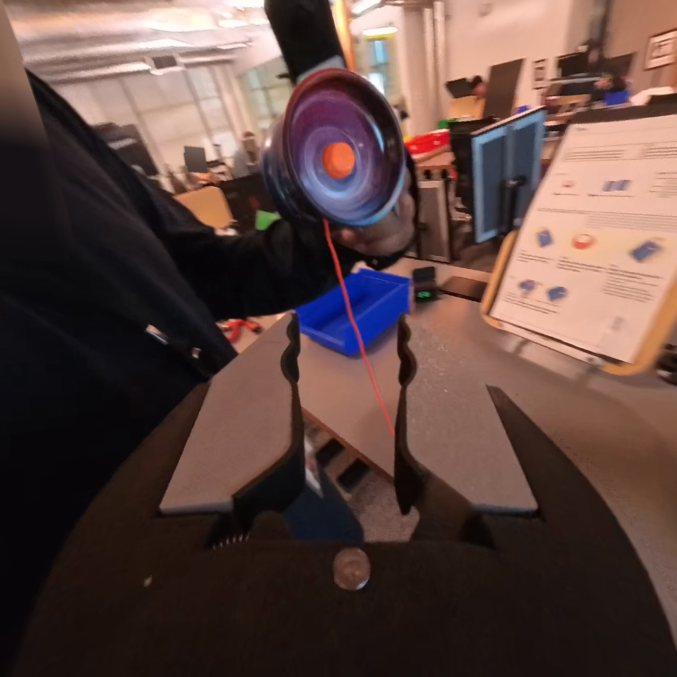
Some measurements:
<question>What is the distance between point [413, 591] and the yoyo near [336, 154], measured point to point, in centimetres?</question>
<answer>14.0</answer>
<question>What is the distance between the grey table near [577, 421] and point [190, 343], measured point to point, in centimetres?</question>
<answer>64.0</answer>
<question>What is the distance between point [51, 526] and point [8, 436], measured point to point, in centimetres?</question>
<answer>4.9</answer>
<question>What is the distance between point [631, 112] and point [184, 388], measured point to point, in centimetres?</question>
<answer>90.0</answer>
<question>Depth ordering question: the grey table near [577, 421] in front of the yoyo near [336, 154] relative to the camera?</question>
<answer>No.</answer>
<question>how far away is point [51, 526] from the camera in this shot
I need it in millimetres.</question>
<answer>162</answer>
